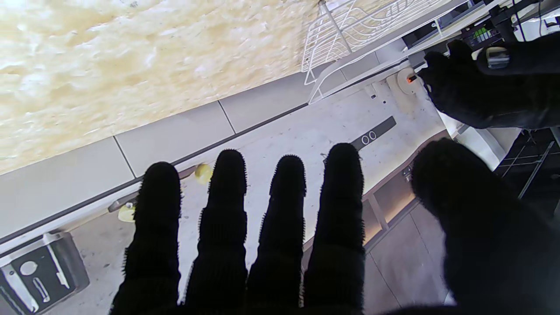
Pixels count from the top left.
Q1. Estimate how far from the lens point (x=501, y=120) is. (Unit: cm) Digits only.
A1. 20.3

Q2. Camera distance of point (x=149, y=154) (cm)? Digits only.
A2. 47.3

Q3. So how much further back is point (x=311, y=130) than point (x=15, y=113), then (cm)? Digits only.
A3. 45.2

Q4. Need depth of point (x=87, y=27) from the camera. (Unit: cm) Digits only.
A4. 19.2

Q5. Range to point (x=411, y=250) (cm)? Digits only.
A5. 80.3

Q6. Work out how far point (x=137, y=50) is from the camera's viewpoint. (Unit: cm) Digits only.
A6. 24.9

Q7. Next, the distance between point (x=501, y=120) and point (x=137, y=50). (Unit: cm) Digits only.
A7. 35.0

